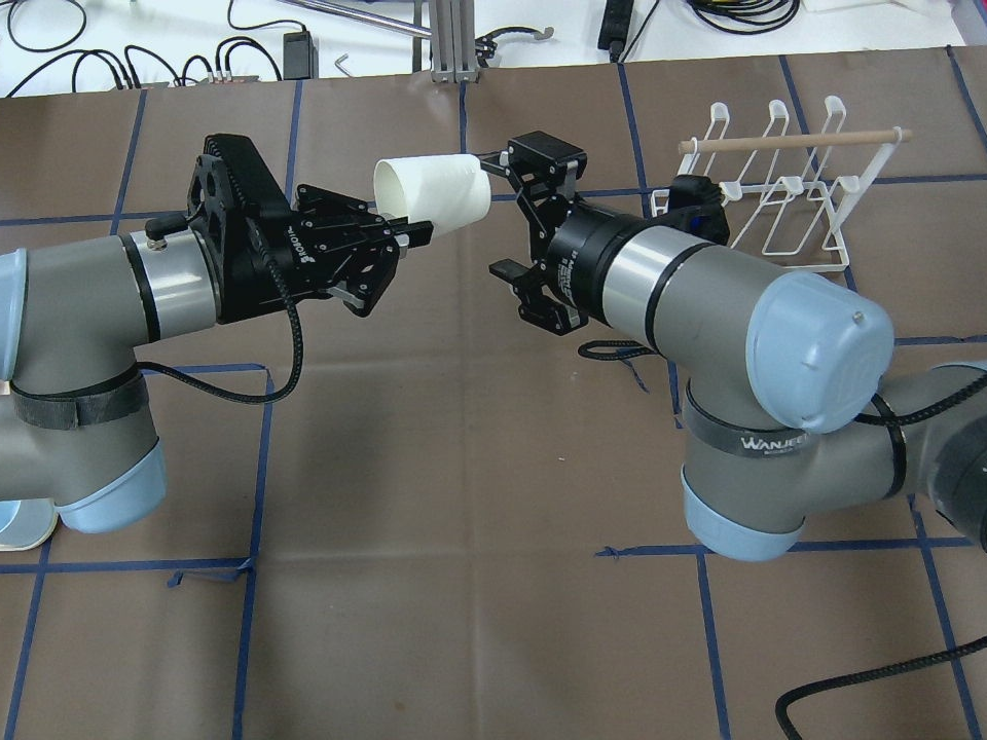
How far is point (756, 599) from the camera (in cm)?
74.9
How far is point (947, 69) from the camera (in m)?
1.03
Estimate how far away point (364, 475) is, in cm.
83.1
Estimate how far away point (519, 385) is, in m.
0.87
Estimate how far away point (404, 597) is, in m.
0.77
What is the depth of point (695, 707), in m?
0.71
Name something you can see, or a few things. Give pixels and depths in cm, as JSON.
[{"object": "black power adapter", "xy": [300, 53], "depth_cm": 120.3}, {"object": "aluminium frame post", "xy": [452, 22], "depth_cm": 97.3}, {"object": "white wire cup rack", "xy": [821, 176], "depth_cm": 92.3}]
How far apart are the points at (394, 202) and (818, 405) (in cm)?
40.5
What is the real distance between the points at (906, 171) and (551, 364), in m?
0.56
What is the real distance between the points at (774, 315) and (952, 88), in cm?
92.4
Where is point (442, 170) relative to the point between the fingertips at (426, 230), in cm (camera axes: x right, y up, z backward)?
1.4, 4.9, 0.4
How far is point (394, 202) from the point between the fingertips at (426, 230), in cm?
6.6
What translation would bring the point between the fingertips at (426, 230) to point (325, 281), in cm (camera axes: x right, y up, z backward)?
-7.1, -5.1, 7.4
